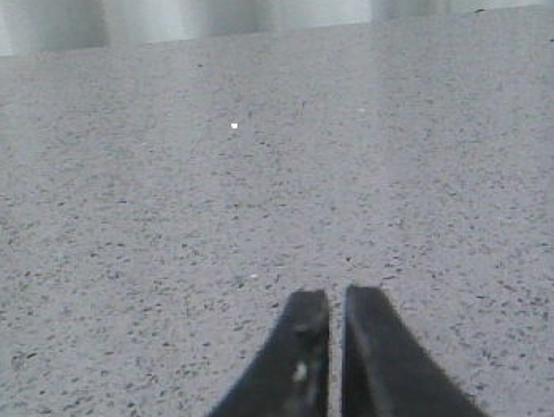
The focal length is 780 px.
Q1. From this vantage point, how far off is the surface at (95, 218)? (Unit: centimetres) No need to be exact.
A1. roughly 37 centimetres

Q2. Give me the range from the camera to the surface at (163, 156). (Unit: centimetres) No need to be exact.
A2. roughly 43 centimetres

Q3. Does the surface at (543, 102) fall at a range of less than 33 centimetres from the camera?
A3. no

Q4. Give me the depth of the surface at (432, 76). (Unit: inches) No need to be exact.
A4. roughly 20 inches

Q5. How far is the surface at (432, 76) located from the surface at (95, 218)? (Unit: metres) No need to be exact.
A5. roughly 0.24 metres

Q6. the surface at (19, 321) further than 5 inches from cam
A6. yes

